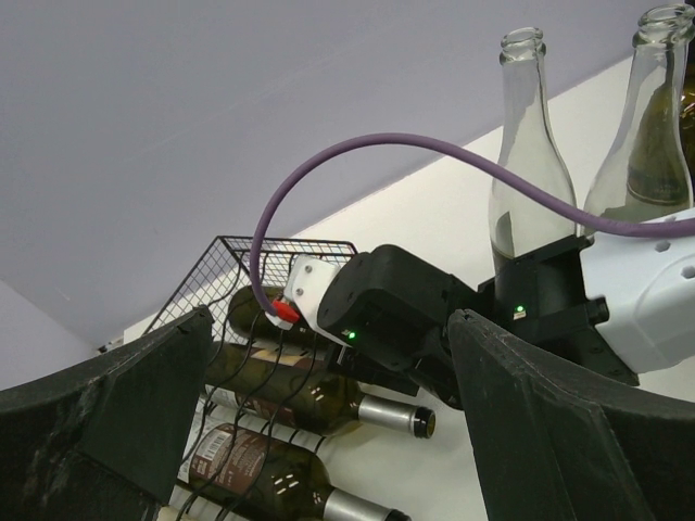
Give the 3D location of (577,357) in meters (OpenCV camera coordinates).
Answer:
(0.113, 0.046, 0.210)

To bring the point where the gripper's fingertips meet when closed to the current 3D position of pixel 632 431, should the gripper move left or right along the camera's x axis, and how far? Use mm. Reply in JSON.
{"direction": "right", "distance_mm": 42}

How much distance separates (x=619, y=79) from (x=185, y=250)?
80.9 cm

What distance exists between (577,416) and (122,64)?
2.015ft

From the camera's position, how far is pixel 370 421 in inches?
15.96

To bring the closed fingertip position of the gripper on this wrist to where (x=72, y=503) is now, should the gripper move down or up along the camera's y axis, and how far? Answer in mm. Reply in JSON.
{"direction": "down", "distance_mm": 25}

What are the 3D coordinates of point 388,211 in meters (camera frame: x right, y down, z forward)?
(0.063, -0.091, 0.709)

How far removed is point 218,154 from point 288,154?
10.5 cm

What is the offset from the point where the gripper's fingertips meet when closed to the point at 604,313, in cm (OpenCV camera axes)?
(12.4, 0.3, 4.7)

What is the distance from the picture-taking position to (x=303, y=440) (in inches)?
18.34

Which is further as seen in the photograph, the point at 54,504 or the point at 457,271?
the point at 457,271

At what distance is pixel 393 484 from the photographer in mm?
411

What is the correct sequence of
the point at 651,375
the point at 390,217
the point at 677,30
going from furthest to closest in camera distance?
the point at 390,217, the point at 651,375, the point at 677,30

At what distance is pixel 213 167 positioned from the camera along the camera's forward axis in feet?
2.08

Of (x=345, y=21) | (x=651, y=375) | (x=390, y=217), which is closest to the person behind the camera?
(x=651, y=375)

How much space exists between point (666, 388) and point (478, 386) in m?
0.38

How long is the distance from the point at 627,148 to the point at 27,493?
378 mm

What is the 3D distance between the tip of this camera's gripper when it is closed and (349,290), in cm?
11.6

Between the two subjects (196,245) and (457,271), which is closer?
(457,271)

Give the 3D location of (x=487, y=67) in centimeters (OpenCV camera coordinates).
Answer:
(22.7, -32.9, 70.2)

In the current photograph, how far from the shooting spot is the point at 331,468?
44.1 centimetres

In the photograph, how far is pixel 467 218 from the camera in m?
0.63

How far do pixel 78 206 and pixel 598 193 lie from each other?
0.64m

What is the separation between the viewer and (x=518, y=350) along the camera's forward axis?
0.10 metres

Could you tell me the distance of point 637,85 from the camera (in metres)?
0.29

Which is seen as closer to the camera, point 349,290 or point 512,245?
point 349,290

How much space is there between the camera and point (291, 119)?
2.087 feet
